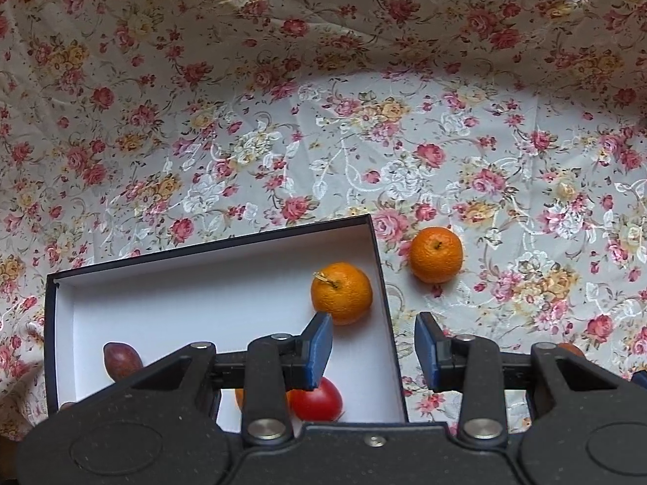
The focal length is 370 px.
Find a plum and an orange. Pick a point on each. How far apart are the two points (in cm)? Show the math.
Plum: pixel (122, 361), depth ≈ 23.4 cm
Orange: pixel (436, 250), depth ≈ 25.5 cm
Offset across the image ≈ 26.6 cm
Depth offset = 25.5 - 23.4 = 2.1 cm
Distance = √(offset across the image² + depth offset²) = √(26.6² + 2.1²) = 26.7 cm
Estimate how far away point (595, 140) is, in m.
0.316
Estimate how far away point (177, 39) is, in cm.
30.8
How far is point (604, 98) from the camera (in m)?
0.327
